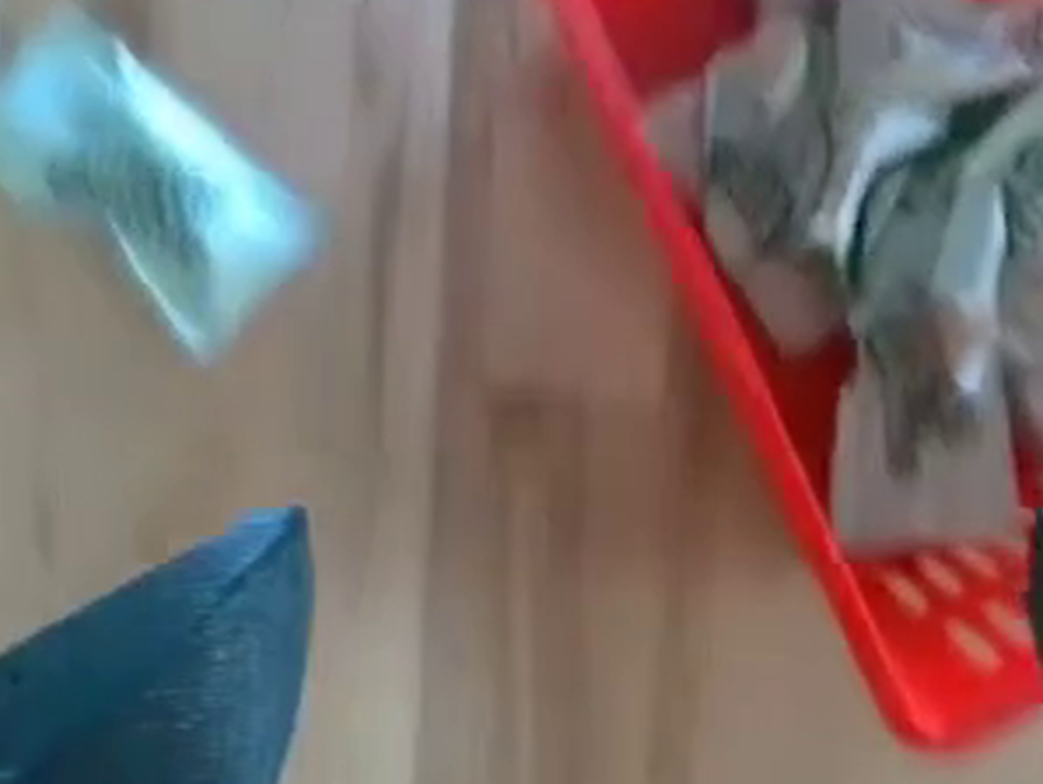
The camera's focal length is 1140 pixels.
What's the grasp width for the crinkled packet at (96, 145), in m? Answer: It measures about 0.028 meters.
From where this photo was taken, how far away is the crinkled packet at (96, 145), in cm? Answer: About 20.7 centimeters.
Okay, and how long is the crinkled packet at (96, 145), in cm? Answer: Approximately 6.3 centimeters.
